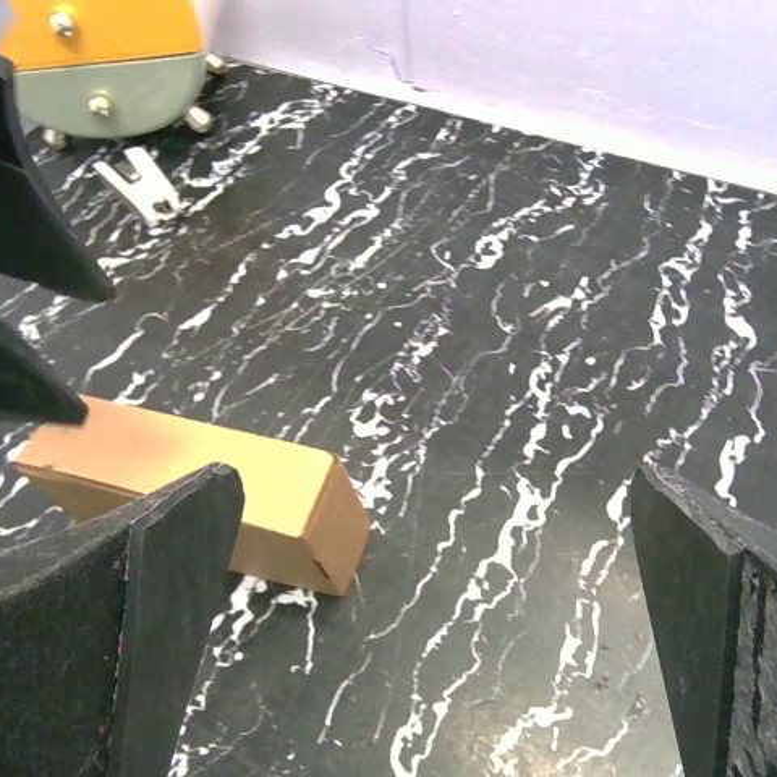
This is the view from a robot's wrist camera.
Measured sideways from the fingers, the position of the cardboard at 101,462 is 19.2 cm to the left.
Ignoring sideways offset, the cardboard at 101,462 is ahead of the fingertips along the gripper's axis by 13.9 cm.
